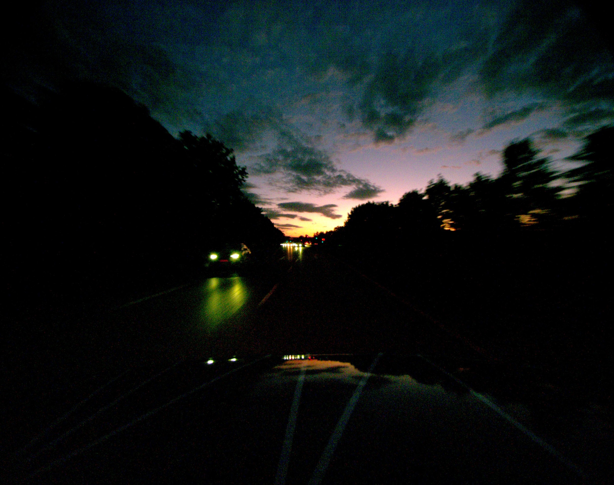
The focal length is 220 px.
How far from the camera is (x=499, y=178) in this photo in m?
18.9

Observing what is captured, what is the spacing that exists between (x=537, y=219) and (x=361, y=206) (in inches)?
1811

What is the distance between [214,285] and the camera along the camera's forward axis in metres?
8.88

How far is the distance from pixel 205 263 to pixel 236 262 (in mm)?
7130

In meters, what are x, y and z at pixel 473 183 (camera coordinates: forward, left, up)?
(24.91, -19.11, 7.12)

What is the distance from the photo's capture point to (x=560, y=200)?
15.5 meters

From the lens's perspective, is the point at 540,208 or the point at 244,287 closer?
the point at 244,287

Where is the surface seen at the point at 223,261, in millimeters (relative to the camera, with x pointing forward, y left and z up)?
(12806, 5032, -994)

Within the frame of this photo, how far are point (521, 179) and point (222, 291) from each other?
81.6ft

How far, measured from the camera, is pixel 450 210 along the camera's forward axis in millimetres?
28873

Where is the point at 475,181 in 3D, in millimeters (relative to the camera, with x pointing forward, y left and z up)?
(24390, -18918, 7186)

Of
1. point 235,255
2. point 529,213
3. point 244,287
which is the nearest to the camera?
point 244,287

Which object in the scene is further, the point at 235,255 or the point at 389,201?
the point at 389,201

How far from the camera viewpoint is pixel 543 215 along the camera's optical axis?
17.1m

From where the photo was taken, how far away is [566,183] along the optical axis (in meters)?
14.1

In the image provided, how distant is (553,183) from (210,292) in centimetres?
2794

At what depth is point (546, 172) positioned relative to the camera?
18.7 metres

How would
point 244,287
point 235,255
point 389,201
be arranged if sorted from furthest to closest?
point 389,201
point 235,255
point 244,287

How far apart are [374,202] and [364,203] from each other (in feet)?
10.7

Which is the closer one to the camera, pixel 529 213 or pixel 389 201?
pixel 529 213

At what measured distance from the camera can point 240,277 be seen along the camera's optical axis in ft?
34.6

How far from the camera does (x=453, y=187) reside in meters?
30.2

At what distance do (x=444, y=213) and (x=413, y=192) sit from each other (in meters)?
7.03
